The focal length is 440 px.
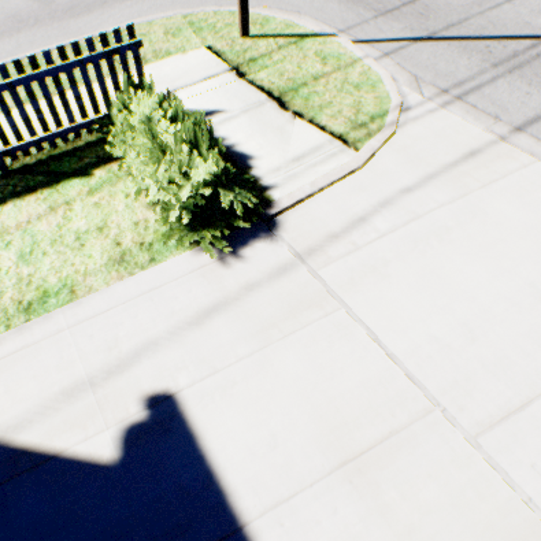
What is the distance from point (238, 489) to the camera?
3.24 meters

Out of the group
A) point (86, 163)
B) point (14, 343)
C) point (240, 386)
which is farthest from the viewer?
point (86, 163)

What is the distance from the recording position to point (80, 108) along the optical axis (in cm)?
631

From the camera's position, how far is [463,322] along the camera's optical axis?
429 centimetres

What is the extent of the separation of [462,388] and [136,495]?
2.84 meters

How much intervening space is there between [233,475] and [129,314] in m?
1.98

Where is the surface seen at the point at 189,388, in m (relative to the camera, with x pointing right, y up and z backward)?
(-0.74, -1.08, -3.82)

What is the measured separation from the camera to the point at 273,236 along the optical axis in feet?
16.9

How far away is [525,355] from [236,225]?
9.92ft

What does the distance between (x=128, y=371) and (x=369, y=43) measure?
24.0 feet

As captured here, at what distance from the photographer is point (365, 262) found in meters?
4.83

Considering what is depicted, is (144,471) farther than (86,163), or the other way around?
(86,163)

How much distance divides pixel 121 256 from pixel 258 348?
2036 mm

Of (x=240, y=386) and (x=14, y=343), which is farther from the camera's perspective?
(x=14, y=343)

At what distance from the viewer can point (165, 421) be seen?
3.60 m

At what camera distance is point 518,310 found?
4.36 metres

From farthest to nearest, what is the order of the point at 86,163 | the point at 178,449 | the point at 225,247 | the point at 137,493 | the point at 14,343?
the point at 86,163 > the point at 225,247 > the point at 14,343 > the point at 178,449 > the point at 137,493

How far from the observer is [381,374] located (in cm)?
394

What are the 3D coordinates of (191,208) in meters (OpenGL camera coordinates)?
(-0.89, 0.65, -4.82)

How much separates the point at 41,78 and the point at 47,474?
5.03m

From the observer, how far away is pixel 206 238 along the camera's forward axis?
16.2ft

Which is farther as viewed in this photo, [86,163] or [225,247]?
[86,163]

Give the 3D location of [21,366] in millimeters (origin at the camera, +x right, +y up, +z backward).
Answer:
(-2444, -938, -3953)
